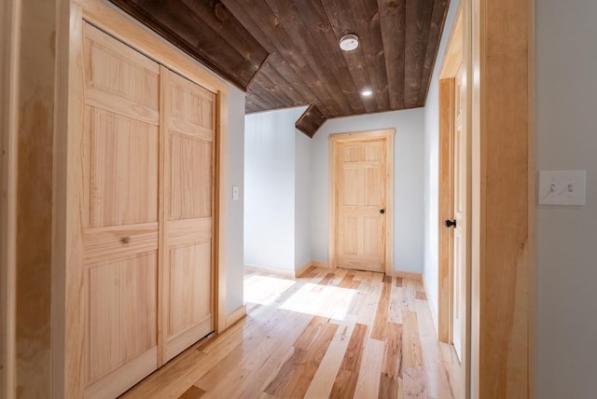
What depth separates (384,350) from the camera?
183 cm

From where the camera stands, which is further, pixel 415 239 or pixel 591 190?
pixel 415 239

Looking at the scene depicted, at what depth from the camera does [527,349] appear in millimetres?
816

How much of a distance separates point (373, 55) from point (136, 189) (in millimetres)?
2118

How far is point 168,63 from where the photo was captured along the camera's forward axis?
163cm

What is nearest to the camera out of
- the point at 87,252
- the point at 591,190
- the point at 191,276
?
the point at 591,190

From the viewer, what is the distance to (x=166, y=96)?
5.41ft

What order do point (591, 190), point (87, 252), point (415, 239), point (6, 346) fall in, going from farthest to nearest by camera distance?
point (415, 239) > point (87, 252) > point (591, 190) > point (6, 346)

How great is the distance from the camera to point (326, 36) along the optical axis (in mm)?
1967

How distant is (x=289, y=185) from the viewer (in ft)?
11.6

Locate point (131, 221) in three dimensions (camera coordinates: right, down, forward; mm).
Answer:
(-950, 124, 1456)

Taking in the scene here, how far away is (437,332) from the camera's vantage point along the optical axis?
201 cm

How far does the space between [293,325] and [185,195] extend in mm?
1395

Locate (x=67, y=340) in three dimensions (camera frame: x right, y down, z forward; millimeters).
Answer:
(-1003, 614, 1115)

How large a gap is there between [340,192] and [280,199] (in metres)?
0.99

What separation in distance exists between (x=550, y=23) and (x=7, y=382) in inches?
61.6

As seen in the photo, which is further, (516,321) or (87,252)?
(87,252)

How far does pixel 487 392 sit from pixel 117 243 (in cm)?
173

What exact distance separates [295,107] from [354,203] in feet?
5.37

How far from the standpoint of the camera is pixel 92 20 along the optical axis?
48.1 inches

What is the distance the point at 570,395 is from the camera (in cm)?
80

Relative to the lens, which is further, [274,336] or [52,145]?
[274,336]

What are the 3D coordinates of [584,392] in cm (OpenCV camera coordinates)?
(89, 60, 79)
